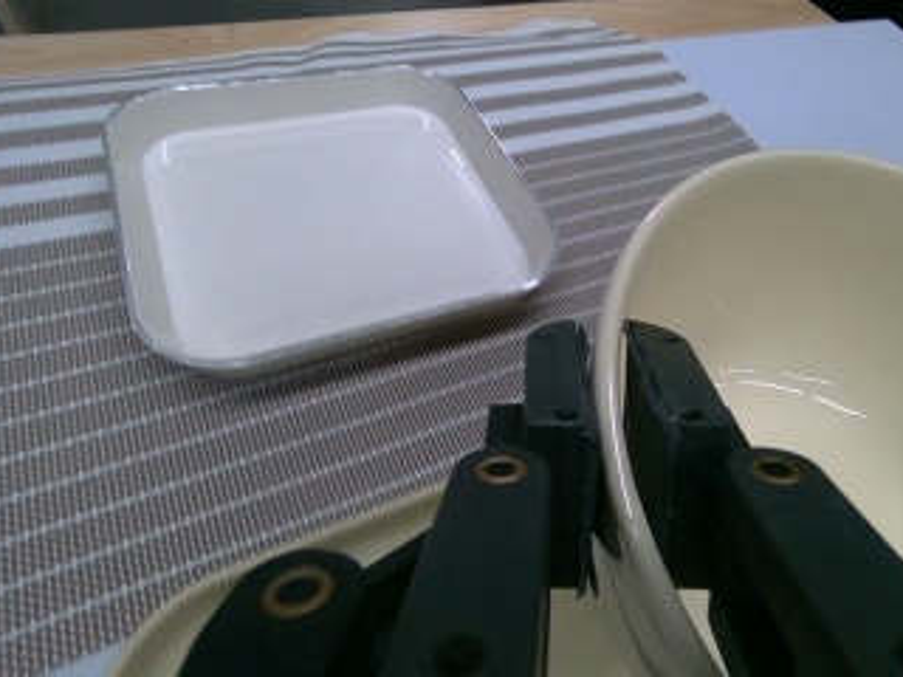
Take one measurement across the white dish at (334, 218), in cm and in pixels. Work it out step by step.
Real span ≈ 15.4 cm
Edges: (123, 243), (526, 190)
Span in pixels = √((526 - 123)² + (243 - 190)²) = 406 px
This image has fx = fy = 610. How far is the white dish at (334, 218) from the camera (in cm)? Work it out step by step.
Distance = focal length × real span / span in pixels = 610 × 15.4 / 406 = 23.1 cm
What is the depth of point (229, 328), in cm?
21.3
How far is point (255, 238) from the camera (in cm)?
24.0
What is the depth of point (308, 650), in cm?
4.9
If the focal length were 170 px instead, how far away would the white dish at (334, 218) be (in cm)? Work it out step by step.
Distance = focal length × real span / span in pixels = 170 × 15.4 / 406 = 6.4 cm
